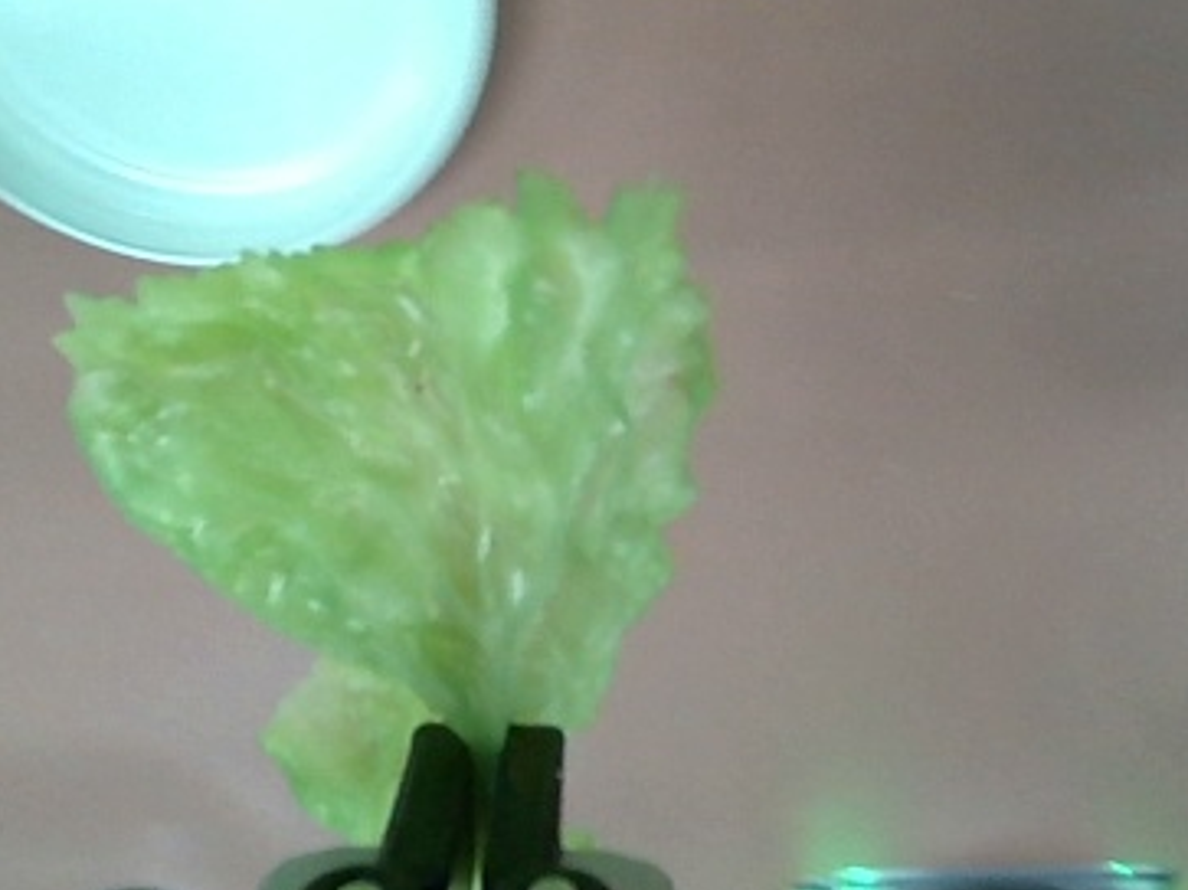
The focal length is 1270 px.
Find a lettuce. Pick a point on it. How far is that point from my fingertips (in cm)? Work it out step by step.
Where the fingertips would meet: pixel (494, 803), depth ≈ 16.4 cm
Lettuce: pixel (414, 449), depth ≈ 15.0 cm
Forward = object depth − fingertip depth = 15.0 − 16.4 = -1.4 cm
Right of the fingertips ≈ -0.9 cm
Down from the fingertips ≈ -4.7 cm
Distance = √(forward² + right² + down²) = √((-1.4)² + (-0.9)² + (-4.7)²) = 5.0 cm
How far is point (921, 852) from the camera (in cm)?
65.3
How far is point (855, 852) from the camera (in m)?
0.656
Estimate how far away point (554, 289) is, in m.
0.151
